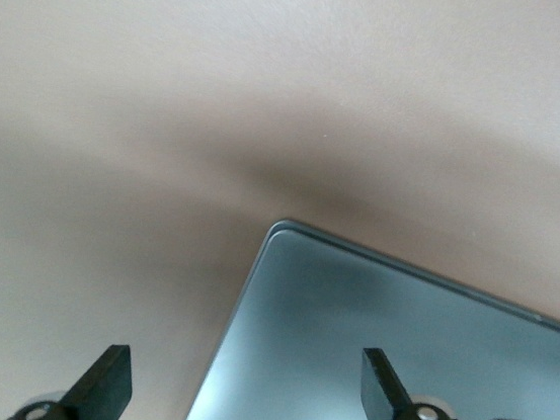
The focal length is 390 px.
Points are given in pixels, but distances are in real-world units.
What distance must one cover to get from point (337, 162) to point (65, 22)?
0.509 feet

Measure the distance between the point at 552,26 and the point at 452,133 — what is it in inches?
2.61

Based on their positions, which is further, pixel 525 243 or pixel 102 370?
pixel 525 243

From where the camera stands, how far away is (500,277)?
0.245 metres

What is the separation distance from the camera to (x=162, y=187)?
0.221 meters

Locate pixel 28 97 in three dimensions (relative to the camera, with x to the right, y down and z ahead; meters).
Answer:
(-0.132, -0.059, 0.202)

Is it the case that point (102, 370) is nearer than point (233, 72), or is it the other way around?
point (102, 370)

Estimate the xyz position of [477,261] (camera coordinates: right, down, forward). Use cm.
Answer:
(12.0, 3.1, 24.1)

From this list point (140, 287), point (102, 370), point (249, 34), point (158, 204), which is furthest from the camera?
point (140, 287)

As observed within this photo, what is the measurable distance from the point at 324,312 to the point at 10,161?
203 millimetres

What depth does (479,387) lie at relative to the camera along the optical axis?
0.273 metres

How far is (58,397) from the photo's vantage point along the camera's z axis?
0.274 meters

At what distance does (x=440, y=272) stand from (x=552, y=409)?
145 millimetres

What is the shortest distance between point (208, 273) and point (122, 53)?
132 millimetres

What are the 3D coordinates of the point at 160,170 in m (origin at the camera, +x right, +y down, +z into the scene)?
(-0.067, -0.022, 0.218)

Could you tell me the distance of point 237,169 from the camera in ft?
0.715

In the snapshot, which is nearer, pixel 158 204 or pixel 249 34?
pixel 249 34

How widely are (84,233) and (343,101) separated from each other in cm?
16.7

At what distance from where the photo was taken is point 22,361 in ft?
0.870

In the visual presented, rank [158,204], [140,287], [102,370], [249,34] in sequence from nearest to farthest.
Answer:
[102,370] → [249,34] → [158,204] → [140,287]

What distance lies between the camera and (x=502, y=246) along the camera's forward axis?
23.7cm

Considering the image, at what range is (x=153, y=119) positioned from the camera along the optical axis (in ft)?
0.679

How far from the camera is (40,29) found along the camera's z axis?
0.623 ft
